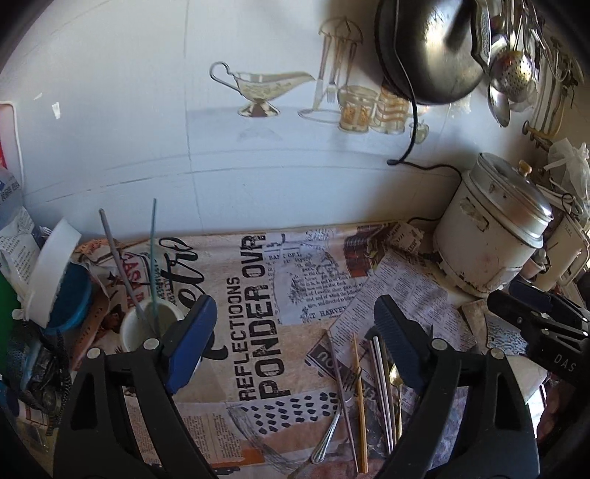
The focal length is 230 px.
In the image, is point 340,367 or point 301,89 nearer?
point 301,89

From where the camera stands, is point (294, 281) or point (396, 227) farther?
point (396, 227)

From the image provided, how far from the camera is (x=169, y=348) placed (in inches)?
2.62

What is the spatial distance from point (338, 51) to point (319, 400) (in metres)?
0.471

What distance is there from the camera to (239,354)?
290mm

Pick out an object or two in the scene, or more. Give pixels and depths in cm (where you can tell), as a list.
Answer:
- worn rice cooker [490, 243]: 31.0 cm
- white cup [142, 328]: 22.2 cm
- fork [320, 451]
- teal stick [152, 258]: 35.9 cm
- silver straw [382, 387]: 26.4 cm
- wooden chopstick [360, 398]: 25.2 cm

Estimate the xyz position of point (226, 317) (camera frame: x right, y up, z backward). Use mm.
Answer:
(-108, -125, -328)

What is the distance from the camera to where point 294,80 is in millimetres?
243

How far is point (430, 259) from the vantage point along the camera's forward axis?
1.454 feet

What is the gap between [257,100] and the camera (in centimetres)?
25.3

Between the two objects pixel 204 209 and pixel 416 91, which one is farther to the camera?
pixel 204 209

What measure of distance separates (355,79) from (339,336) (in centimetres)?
38.5

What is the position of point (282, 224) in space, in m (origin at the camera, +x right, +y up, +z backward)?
(-0.024, 0.024, -0.417)

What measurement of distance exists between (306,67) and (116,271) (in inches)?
18.64

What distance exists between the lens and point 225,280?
1.236 ft

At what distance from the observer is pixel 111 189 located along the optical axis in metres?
0.270

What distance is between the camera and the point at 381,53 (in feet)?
0.656

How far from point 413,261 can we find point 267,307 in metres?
0.340
